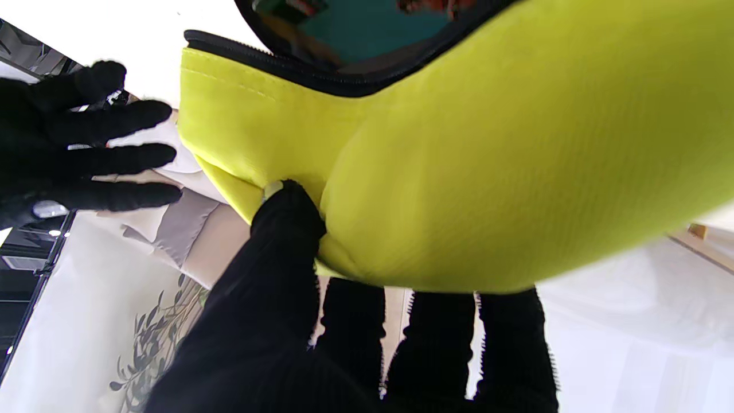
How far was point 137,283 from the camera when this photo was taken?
79.5cm

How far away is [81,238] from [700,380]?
133.8 cm

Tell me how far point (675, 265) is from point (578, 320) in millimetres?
154

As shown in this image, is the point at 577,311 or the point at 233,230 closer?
the point at 577,311

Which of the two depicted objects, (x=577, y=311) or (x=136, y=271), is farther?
(x=136, y=271)

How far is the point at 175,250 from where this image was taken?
2.619 ft

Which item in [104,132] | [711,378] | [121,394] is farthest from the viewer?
[121,394]

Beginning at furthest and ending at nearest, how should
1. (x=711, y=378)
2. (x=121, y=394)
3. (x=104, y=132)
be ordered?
(x=121, y=394), (x=711, y=378), (x=104, y=132)

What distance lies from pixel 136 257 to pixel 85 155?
0.732 meters

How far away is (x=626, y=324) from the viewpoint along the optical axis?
444mm

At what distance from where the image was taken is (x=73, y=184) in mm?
208

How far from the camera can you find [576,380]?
1.455ft

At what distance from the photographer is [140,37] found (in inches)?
18.58

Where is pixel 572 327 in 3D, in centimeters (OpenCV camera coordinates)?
(32.9, 17.0, 46.1)

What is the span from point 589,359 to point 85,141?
631 mm

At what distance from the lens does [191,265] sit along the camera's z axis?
76.7 cm

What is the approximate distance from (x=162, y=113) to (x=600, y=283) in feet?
1.934

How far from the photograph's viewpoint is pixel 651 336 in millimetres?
433

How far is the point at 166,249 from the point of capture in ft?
2.648

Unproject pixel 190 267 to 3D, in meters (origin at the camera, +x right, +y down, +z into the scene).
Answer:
(-0.395, 0.132, 0.767)

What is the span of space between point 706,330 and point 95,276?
1.245 m

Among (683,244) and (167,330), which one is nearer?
(683,244)

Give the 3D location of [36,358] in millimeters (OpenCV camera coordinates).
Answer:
(-814, 378, 793)
